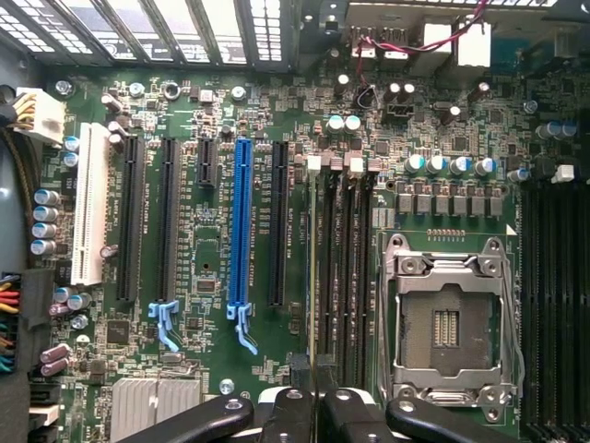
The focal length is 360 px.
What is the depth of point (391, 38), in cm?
19.6
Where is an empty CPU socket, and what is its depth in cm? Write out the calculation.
Location: (447, 318)
Endpoints: (447, 254), (454, 404)
Size in pixels = sqrt((454 - 447)^2 + (404 - 254)^2) = 150 px
Actual size: about 8.2 cm
Distance from the camera = focal length * actual size / size in pixels = 360 * 8.2 / 150 = 19.7 cm
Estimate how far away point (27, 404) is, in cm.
17.4
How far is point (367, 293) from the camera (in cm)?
20.3
